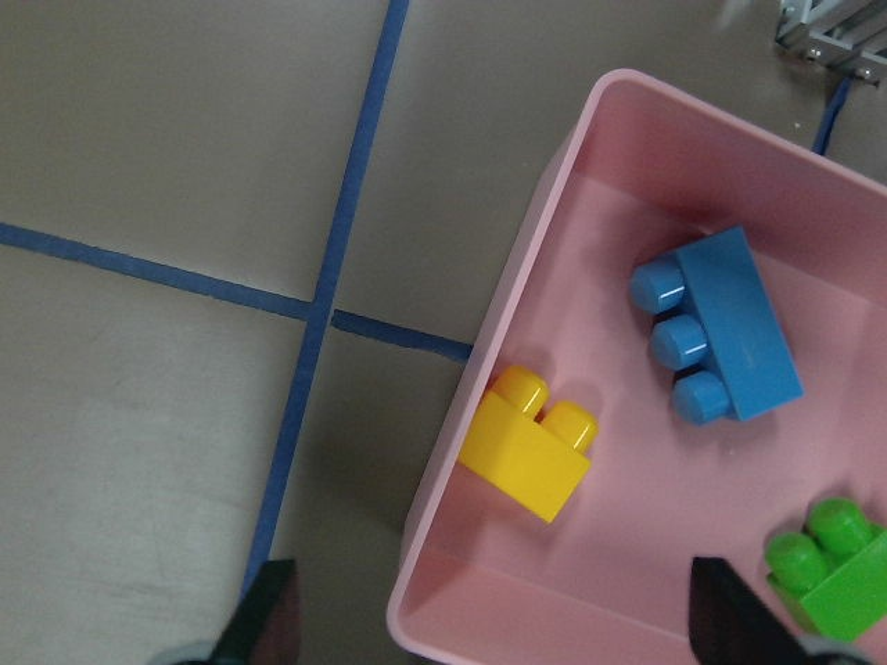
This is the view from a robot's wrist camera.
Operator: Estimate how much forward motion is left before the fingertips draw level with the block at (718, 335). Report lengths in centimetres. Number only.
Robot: 18.1
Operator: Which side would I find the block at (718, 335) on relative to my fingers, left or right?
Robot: right
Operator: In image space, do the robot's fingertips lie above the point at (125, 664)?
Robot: yes
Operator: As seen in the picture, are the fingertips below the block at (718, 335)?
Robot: yes
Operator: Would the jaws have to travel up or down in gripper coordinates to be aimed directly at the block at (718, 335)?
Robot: up
